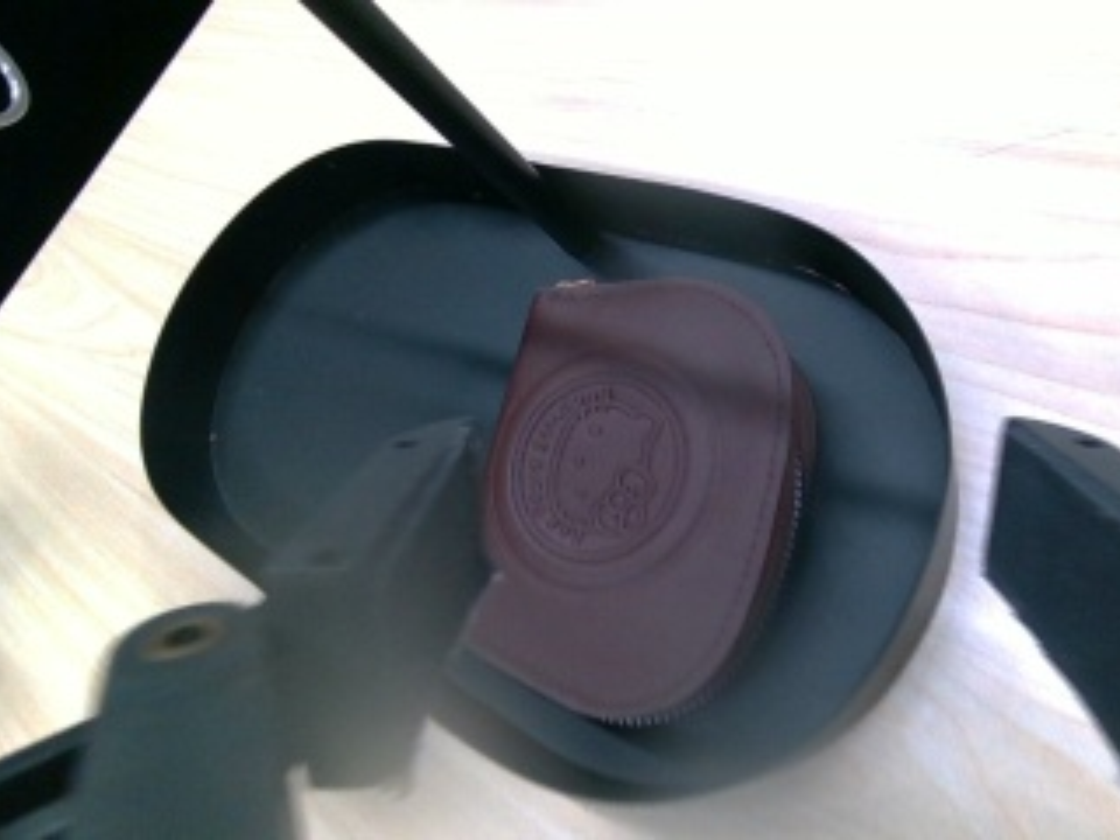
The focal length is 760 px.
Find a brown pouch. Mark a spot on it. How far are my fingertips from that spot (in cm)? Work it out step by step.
Where the fingertips would meet: at (727, 463), depth: about 11.2 cm
Brown pouch: at (649, 460), depth: about 18.8 cm
Forward = object depth - fingertip depth = 18.8 - 11.2 = 7.6 cm
Right of the fingertips: about -1.3 cm
Down from the fingertips: about 0.4 cm
Total distance = sqrt(forward^2 + right^2 + down^2) = sqrt(7.6^2 + (-1.3)^2 + 0.4^2) = 7.7 cm
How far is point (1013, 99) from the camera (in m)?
0.216
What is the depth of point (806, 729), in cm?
17.4
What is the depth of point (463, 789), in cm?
20.5
